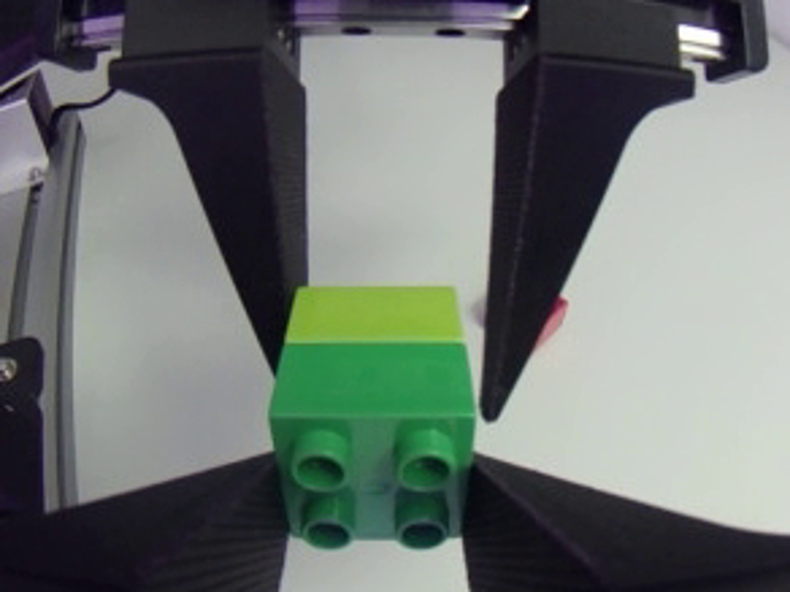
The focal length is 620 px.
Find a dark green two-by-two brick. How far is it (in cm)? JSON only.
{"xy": [372, 414], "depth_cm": 9.9}
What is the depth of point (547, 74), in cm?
10.0
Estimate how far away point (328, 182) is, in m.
0.431
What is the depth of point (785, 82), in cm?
58.0
